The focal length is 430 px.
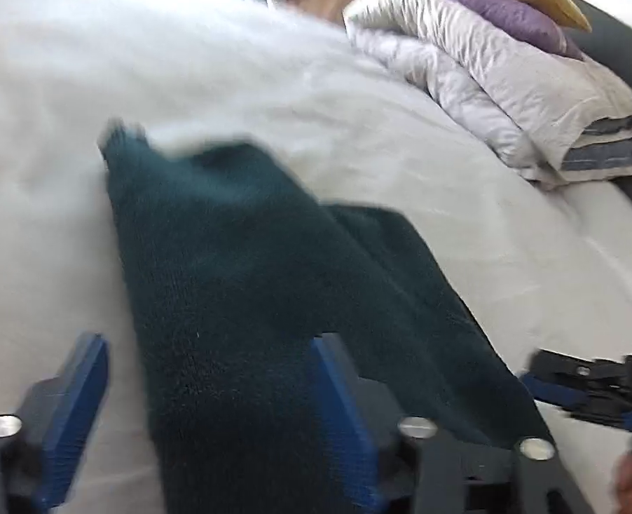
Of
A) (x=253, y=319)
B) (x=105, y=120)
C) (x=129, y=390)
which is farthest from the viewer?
(x=105, y=120)

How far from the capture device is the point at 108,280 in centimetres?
18.1

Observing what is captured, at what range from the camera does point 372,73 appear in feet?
3.08

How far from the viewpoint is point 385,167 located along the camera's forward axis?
46.9 cm

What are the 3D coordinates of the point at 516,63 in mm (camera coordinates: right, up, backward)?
(525, 452, -918)

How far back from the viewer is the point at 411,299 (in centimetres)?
27.3

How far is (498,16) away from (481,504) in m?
1.30

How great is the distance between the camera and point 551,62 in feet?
2.93

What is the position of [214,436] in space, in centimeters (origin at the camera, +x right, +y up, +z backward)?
(-3.2, -6.2, -13.8)

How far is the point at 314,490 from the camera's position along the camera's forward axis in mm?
139

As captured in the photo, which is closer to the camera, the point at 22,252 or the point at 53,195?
the point at 22,252

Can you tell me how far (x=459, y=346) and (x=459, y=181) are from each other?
0.38 meters

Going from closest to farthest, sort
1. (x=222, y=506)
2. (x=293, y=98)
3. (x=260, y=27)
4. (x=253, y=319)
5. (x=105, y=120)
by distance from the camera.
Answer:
(x=222, y=506) → (x=253, y=319) → (x=105, y=120) → (x=293, y=98) → (x=260, y=27)

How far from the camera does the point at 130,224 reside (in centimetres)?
19.5

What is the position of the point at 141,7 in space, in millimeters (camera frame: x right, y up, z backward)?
(-272, 419, -593)

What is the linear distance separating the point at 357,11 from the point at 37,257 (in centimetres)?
137.2

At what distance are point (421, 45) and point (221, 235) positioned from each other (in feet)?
3.86

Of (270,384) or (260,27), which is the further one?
(260,27)

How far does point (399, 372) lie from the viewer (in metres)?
0.20

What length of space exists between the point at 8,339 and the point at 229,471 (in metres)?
0.10

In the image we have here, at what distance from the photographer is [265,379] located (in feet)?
0.52

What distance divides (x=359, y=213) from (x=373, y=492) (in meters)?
0.27
